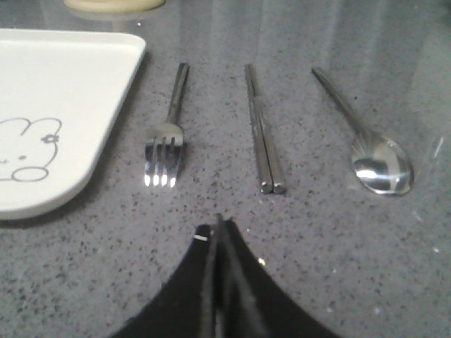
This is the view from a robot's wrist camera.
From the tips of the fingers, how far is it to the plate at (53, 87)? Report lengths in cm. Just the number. 25.5
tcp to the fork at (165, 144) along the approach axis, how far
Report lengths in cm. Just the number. 11.9
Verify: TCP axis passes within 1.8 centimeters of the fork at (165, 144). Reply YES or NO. NO
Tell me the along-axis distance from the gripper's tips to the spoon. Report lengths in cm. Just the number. 12.3
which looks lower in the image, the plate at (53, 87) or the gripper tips the gripper tips
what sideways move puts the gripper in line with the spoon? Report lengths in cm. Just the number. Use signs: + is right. 10.6
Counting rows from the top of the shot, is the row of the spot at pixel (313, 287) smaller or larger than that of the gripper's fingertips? larger
